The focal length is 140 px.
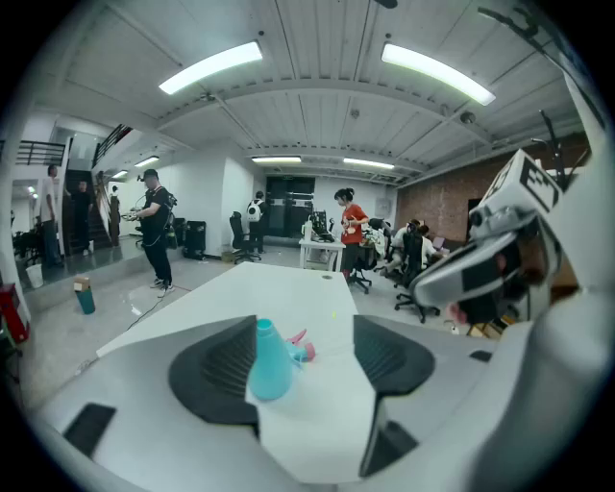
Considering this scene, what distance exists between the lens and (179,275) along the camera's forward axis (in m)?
2.158

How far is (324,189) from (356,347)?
5182 mm

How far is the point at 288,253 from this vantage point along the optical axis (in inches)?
167.63

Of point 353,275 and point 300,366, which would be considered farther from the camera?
point 353,275

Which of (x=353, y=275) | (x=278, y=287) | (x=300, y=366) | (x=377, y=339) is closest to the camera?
(x=377, y=339)

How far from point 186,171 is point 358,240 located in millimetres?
4421

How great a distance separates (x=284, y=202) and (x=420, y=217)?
14.150 feet

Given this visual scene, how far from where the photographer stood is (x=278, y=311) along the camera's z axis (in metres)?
0.444

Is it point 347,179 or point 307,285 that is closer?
point 307,285

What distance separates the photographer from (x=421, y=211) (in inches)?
126.92

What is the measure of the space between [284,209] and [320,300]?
4896 millimetres

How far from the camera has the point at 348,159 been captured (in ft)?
10.594

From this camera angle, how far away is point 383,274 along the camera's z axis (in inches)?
110.76

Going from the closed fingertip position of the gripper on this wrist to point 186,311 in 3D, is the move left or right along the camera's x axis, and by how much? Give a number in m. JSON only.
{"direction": "left", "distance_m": 0.386}

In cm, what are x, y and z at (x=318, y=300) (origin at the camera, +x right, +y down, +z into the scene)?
(4.8, 20.5, 53.0)

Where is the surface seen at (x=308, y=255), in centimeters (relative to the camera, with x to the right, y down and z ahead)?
(6.4, 18.0, 299.4)

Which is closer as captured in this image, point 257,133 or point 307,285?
point 307,285

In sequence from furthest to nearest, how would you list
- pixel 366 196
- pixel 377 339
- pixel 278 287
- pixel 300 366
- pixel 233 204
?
1. pixel 366 196
2. pixel 233 204
3. pixel 278 287
4. pixel 300 366
5. pixel 377 339

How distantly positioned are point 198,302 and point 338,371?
486mm

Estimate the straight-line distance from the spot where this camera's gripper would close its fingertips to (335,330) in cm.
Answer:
32.7

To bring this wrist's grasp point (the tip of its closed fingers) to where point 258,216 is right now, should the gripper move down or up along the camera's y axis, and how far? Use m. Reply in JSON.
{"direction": "up", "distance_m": 0.838}

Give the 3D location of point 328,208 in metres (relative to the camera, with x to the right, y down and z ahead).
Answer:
(0.766, -1.326, 4.852)

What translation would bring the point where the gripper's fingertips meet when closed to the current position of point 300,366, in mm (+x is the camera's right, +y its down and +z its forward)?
(-19, 194, 138)

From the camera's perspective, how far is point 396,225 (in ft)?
14.643

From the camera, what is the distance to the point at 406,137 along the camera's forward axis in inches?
84.63

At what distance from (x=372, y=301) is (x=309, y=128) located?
345.3 cm

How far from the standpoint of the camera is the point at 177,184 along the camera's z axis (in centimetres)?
295.7
